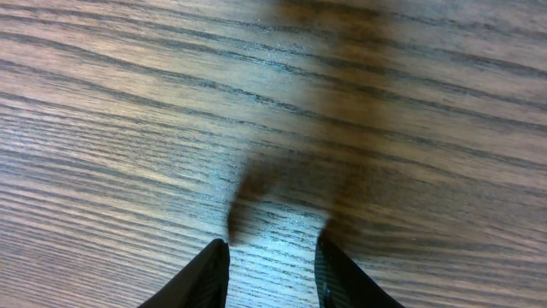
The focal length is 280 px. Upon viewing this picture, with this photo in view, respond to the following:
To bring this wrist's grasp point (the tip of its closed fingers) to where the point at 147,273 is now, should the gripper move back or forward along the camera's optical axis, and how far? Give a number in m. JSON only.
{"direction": "forward", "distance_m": 0.021}

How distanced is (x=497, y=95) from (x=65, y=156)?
0.440 feet

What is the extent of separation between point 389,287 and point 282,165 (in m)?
0.060

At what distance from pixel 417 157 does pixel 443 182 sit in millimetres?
11

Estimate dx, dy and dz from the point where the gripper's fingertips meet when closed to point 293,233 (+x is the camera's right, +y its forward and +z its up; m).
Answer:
(0.008, 0.000, 0.007)

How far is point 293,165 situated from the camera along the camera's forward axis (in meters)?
0.085

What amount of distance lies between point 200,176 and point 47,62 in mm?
58

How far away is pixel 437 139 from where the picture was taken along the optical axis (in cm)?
7.5

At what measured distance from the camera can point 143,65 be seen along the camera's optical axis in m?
0.080

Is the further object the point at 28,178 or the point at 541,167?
the point at 28,178

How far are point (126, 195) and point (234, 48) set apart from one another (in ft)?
0.218

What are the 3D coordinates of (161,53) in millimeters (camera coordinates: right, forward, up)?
(-31, 78, 28)

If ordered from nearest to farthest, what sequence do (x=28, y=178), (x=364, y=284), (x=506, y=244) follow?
(x=364, y=284) < (x=506, y=244) < (x=28, y=178)

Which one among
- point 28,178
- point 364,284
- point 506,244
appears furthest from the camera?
point 28,178

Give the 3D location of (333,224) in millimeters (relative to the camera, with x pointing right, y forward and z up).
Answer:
(21, 91, -24)

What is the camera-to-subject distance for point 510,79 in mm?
66

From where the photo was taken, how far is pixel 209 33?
0.074 m

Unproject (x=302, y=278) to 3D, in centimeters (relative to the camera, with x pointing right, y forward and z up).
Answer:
(1.2, 10.2, -4.6)

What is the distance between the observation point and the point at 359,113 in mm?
76

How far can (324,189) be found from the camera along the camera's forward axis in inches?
3.40

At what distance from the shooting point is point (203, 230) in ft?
0.332

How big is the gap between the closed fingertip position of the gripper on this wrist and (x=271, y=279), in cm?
1.7

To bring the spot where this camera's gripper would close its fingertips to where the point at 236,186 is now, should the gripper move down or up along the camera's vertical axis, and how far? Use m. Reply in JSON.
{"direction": "up", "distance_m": 0.024}

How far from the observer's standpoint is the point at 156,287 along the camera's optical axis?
0.388ft

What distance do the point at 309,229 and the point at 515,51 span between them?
0.072 meters

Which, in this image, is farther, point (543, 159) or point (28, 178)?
point (28, 178)
